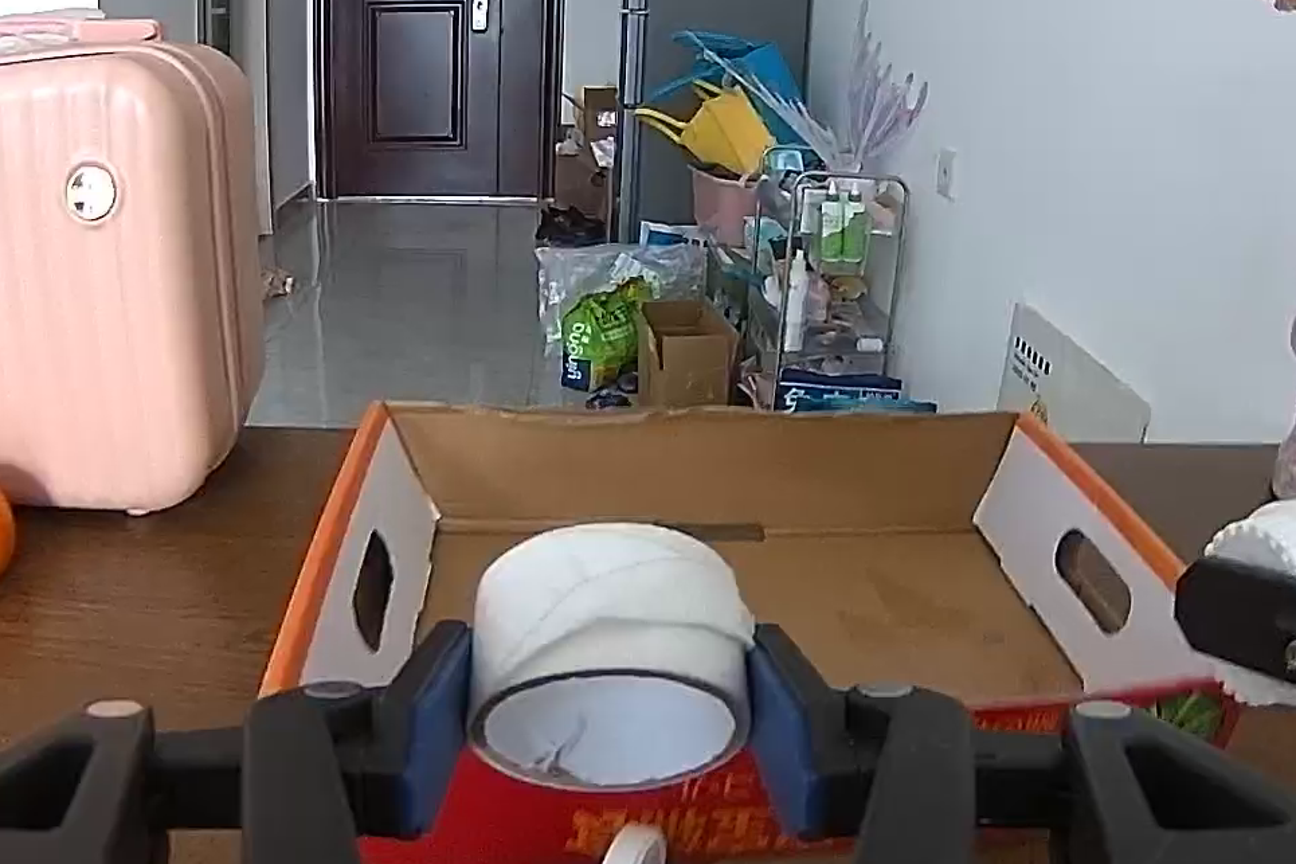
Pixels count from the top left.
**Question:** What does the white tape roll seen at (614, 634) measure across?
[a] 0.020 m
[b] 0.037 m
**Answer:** b

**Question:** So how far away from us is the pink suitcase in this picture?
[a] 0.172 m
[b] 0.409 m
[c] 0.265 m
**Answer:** b

